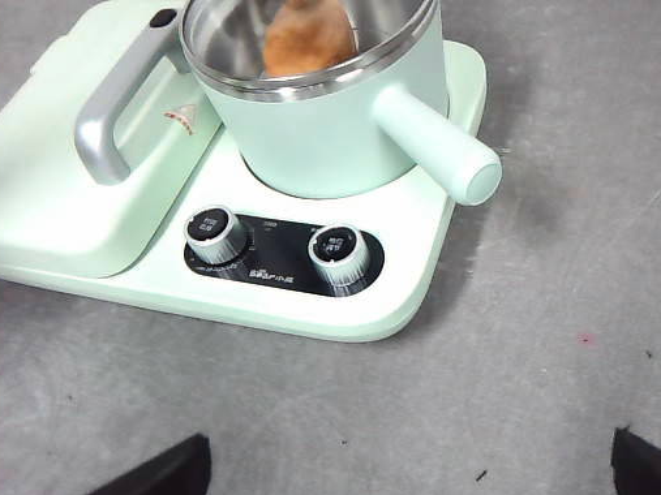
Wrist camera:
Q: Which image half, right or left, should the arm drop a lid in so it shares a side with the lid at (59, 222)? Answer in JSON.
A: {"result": "left"}
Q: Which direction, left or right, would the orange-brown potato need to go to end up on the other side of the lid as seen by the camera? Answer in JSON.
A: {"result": "left"}
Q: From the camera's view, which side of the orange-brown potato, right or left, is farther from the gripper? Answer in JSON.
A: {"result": "left"}
